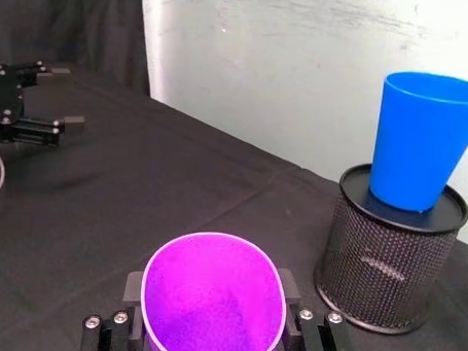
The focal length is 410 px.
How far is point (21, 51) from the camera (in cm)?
85.4
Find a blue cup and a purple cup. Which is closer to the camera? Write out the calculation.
Blue cup: pixel (431, 113), depth ≈ 23.3 cm
Purple cup: pixel (214, 304), depth ≈ 17.2 cm
Comparison: 17.2 < 23.3
Answer: purple cup
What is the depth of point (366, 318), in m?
0.30
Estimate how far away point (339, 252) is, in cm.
29.7
